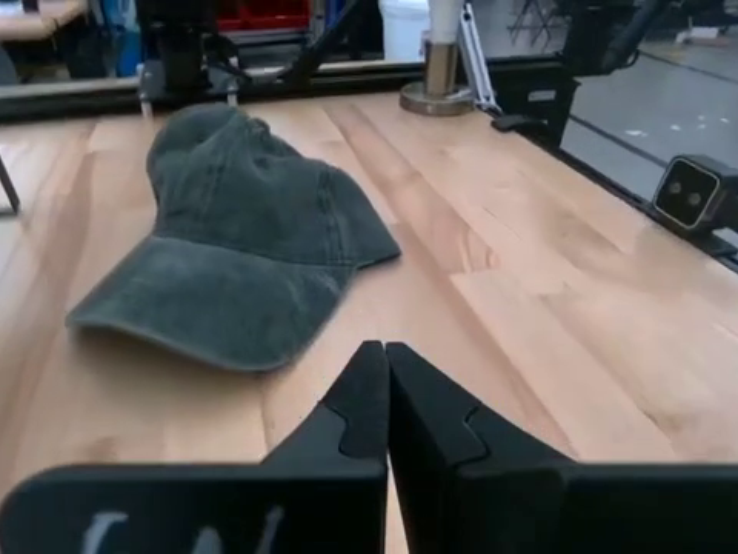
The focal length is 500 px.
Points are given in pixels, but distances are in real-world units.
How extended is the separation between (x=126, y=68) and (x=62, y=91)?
1956 millimetres

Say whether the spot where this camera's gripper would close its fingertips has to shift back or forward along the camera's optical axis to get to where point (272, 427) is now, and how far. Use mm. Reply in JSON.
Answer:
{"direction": "forward", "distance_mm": 128}

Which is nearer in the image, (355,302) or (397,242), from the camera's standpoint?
(355,302)

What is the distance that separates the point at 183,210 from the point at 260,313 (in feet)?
0.279

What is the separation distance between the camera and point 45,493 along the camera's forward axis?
0.032 metres

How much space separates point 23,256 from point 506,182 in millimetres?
410

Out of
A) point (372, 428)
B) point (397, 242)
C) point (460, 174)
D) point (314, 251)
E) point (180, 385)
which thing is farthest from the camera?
point (460, 174)

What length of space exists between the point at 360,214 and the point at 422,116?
32.7 cm

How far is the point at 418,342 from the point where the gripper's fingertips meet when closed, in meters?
0.182

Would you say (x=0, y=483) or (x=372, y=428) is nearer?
(x=372, y=428)

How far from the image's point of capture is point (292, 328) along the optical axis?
0.283 metres

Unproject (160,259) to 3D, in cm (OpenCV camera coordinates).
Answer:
(-11.8, -1.0, 27.6)

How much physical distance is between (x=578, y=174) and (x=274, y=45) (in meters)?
3.842

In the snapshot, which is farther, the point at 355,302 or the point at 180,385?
the point at 355,302

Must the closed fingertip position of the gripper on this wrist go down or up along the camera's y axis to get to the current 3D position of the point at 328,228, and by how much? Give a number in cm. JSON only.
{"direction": "up", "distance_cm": 5.2}

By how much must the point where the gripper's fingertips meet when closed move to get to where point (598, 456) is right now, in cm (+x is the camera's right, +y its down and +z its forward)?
(10.0, 6.1, 12.0)

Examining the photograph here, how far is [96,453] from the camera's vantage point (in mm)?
221

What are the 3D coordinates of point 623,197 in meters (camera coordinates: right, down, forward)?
(0.224, -0.070, 0.449)

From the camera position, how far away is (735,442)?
240mm

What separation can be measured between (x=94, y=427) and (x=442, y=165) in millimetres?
386

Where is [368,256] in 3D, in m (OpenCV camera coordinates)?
(-0.001, -0.014, 0.346)

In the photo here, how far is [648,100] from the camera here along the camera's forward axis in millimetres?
3592

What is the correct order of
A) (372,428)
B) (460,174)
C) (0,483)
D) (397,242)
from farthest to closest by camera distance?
(460,174)
(397,242)
(0,483)
(372,428)

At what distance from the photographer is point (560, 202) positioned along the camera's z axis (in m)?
0.440

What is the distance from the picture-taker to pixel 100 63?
2157 mm

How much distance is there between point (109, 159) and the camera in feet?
1.662

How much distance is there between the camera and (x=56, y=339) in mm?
282
